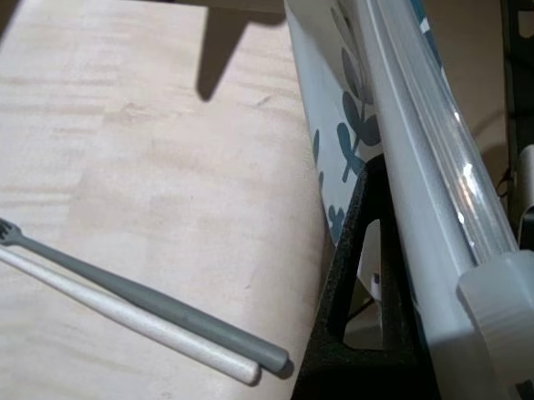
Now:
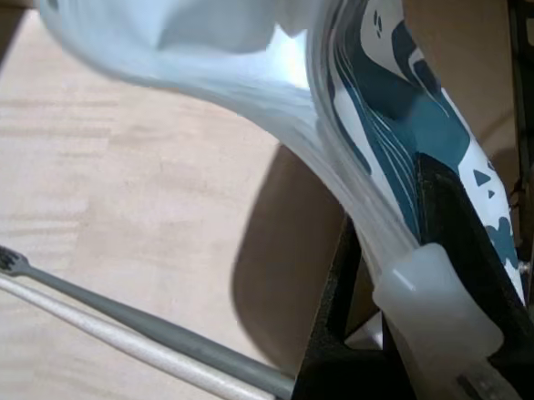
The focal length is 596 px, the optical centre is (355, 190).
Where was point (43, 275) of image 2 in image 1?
[35, 245]
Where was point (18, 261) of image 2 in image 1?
[11, 231]
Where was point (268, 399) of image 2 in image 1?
[251, 366]
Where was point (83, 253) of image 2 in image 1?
[75, 225]
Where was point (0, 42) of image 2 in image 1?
out of view
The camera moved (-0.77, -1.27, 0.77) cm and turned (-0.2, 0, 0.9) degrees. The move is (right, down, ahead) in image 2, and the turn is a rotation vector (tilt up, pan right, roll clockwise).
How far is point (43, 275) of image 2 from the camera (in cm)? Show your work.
Same point in image 1: (35, 245)
Lens distortion: small
With the camera's turn undone = (35, 245) rotated by (0.2, 0, -0.9) degrees = (36, 248)
Disparity in y = 248 − 275 = -27 px
Pixels from centre = 248 − 190 = 58 px
Depth = (focal length × move down − pixels from centre × move ahead) / disparity = (596 × (-1.27) − 58 × 0.77) / (-27) = (-756.92 − 44.66) / (-27) = -801.58 / (-27) = 29.7 cm
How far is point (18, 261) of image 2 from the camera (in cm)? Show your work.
Same point in image 1: (11, 231)
Lens distortion: small
With the camera's turn undone = (11, 231) rotated by (0.2, 0, -0.9) degrees = (12, 234)
Disparity in y = 234 − 261 = -27 px
Pixels from centre = 234 − 190 = 44 px
Depth = (focal length × move down − pixels from centre × move ahead) / disparity = (596 × (-1.27) − 44 × 0.77) / (-27) = (-756.92 − 33.88) / (-27) = -790.8 / (-27) = 29.3 cm
